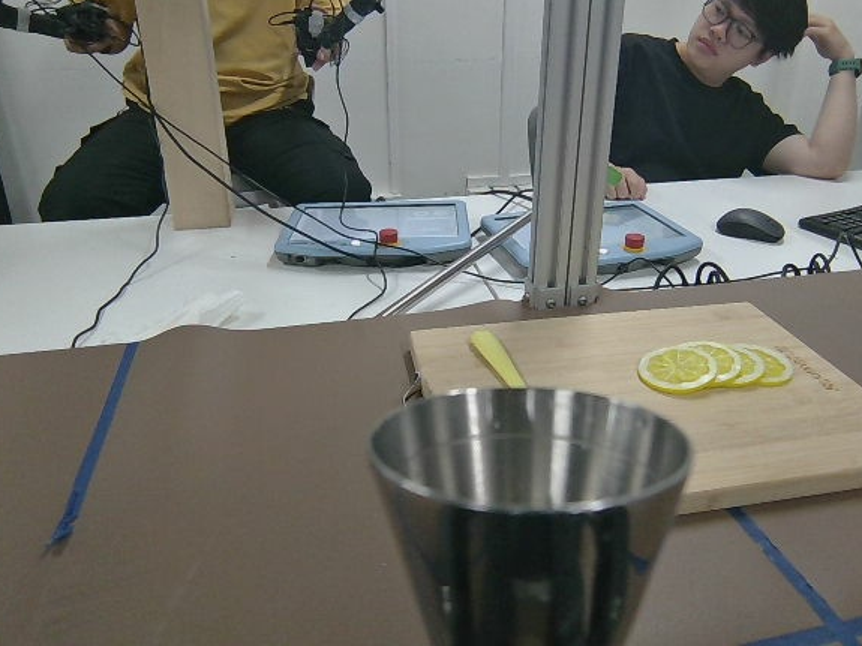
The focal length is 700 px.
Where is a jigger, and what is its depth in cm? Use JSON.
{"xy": [546, 555], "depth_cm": 17.4}
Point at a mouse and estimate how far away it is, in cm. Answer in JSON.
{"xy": [753, 225], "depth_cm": 115.0}
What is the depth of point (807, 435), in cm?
47.4
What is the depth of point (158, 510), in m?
0.428
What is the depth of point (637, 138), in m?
1.556
